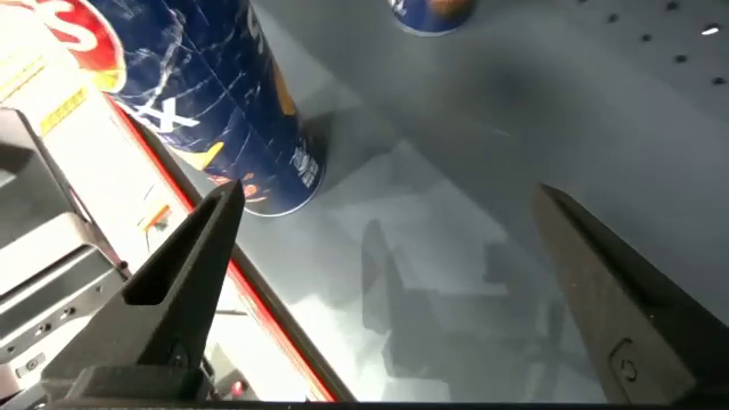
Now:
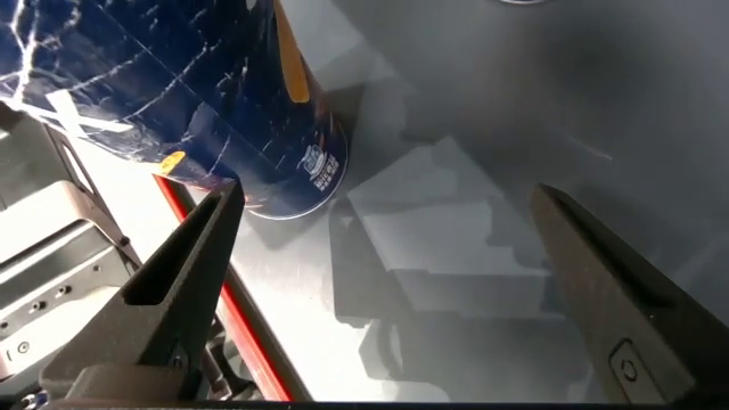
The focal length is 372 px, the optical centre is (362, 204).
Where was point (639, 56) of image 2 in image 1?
[530, 81]
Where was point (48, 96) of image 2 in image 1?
[164, 102]
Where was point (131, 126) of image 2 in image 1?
[198, 122]
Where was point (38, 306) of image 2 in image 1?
[44, 328]
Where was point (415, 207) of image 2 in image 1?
[378, 197]
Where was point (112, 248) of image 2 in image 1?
[113, 270]
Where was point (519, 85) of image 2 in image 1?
[449, 105]
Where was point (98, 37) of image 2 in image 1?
[195, 68]
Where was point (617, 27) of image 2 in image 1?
[513, 62]
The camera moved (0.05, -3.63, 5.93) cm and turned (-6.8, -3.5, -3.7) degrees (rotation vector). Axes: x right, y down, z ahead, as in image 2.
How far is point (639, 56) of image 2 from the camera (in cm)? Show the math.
Match in image 1: (530, 81)
Lens distortion: small
Without the rotation = (530, 81) rotated by (6.8, 3.5, 3.7) degrees = (577, 38)
Parallax in x = 577 − 639 = -62 px
Pixels from centre = 577 − 362 = 215 px
Depth = (focal length × move right − pixels from centre × move ahead) / parallax = (372 × 0.05 − 215 × 5.93) / (-62) = (18.6 − 1274.95) / (-62) = -1256.35 / (-62) = 20.3 cm
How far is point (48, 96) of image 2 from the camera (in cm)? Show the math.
Match in image 1: (164, 102)
Lens distortion: small
Without the rotation = (164, 102) rotated by (6.8, 3.5, 3.7) degrees = (193, 44)
Parallax in x = 193 − 48 = 145 px
Pixels from centre = 193 − 362 = -169 px
Depth = (focal length × move right − pixels from centre × move ahead) / parallax = (372 × 0.05 − (-169) × 5.93) / 145 = (18.6 − (-1002.17)) / 145 = 1020.77 / 145 = 7.0 cm
